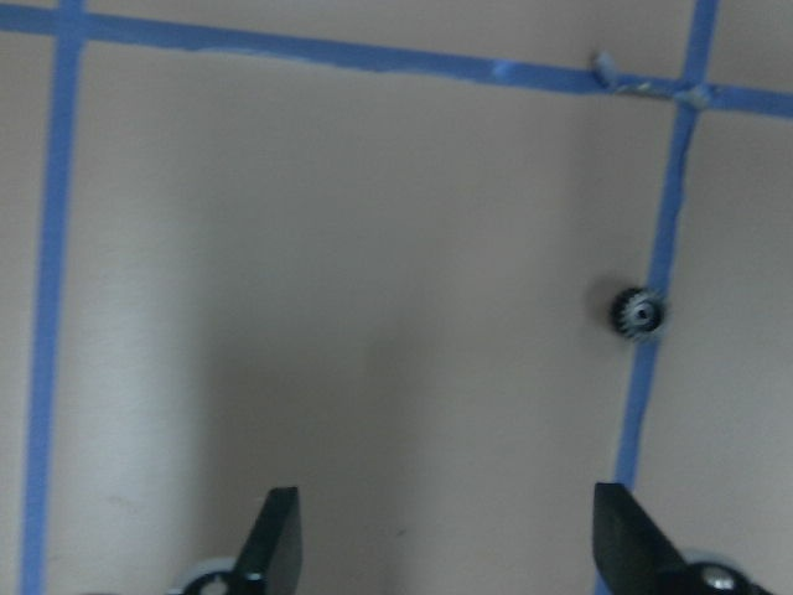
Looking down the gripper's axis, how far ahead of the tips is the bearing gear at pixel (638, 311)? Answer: 91 millimeters
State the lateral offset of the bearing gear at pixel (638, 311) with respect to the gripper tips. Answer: right 89 millimeters
